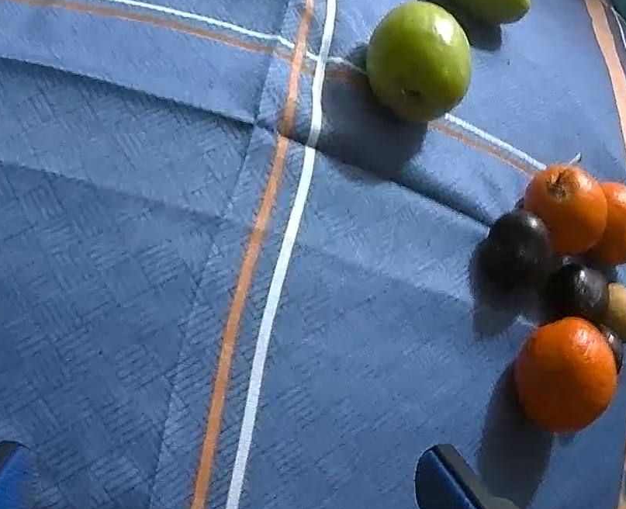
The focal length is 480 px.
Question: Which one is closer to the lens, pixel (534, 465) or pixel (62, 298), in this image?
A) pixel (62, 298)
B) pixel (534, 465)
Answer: A)

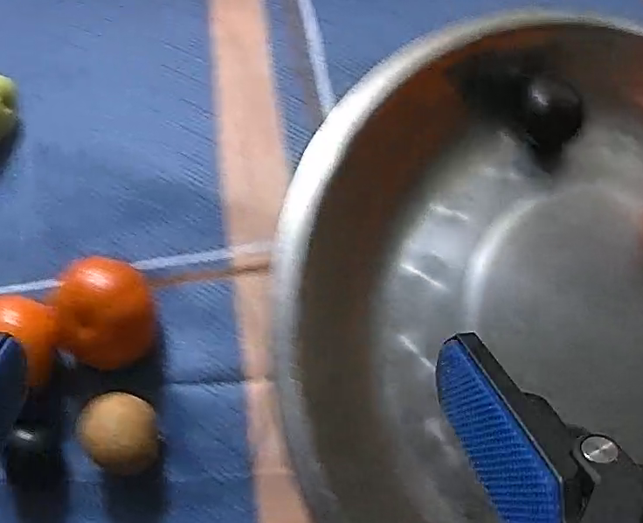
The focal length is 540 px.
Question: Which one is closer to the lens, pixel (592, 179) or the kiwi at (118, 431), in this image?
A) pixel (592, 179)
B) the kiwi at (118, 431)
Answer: B)

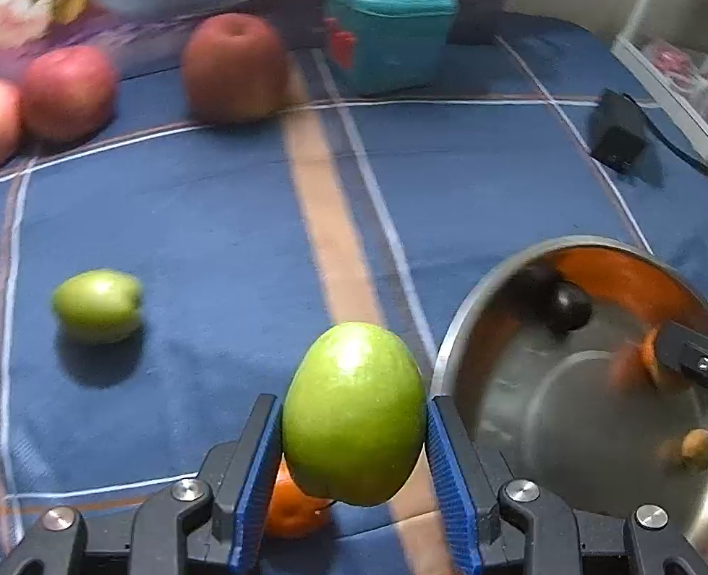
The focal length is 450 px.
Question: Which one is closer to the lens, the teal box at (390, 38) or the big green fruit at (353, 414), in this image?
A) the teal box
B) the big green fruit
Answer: B)

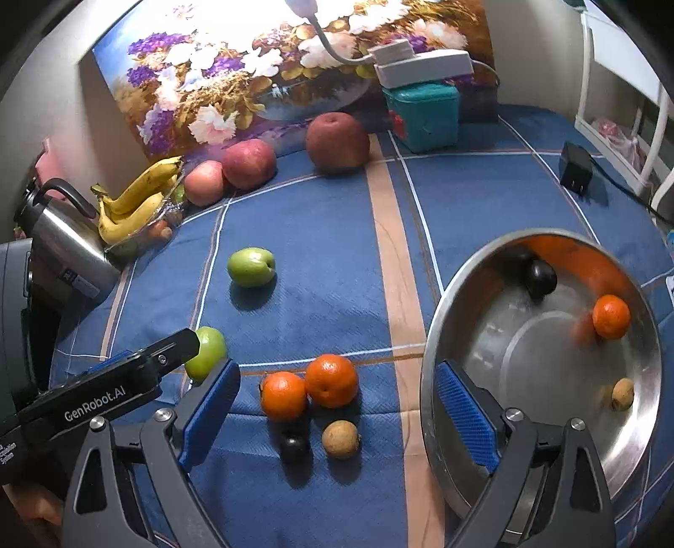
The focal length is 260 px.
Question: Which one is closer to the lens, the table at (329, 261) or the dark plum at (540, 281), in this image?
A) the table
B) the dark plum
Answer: B)

